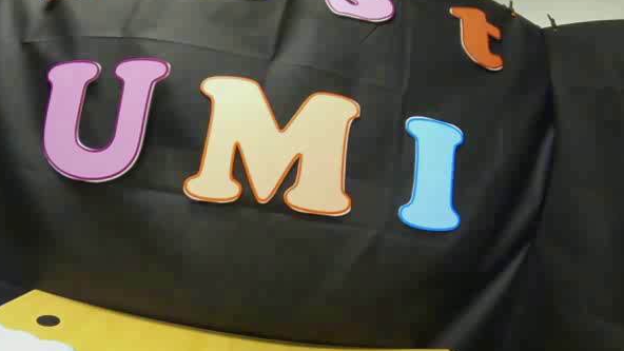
the surface at (261, 195) camera depth	0.660 metres
the surface at (465, 335) ↔ the surface at (44, 206) distance	1.078 metres
the surface at (440, 273) to the surface at (327, 178) dist	0.367 metres
the surface at (327, 178) z-depth	0.693 metres
